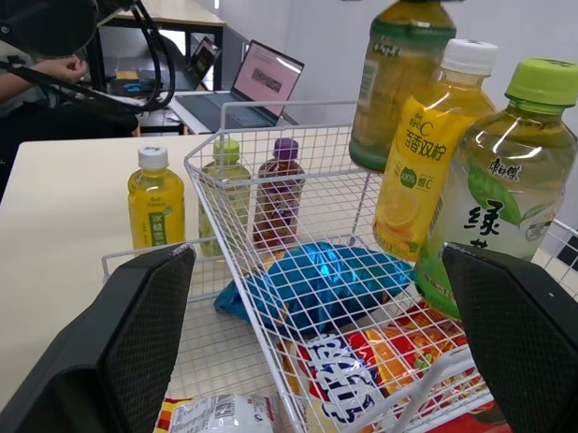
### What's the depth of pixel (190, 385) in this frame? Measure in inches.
Around 12.3 in.

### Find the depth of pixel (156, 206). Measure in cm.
The camera is 37.5 cm from pixel (156, 206).

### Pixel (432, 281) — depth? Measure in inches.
Roughly 9.0 in.

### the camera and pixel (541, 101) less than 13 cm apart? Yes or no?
No.

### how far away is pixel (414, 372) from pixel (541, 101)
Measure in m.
Roughly 0.174 m in a straight line.

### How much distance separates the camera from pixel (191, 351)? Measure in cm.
Estimated at 34.3 cm.

